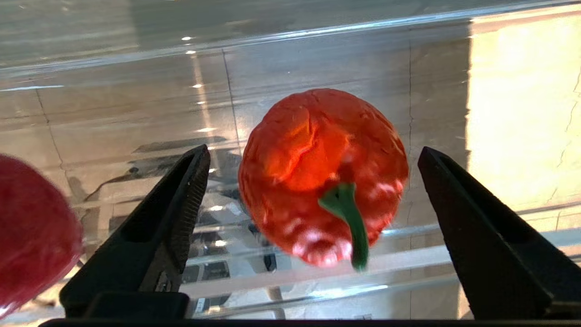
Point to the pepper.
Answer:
[291, 182]

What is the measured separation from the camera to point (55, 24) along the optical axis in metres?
0.207

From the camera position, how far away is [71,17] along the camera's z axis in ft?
0.672

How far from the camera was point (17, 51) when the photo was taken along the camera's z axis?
0.212 metres
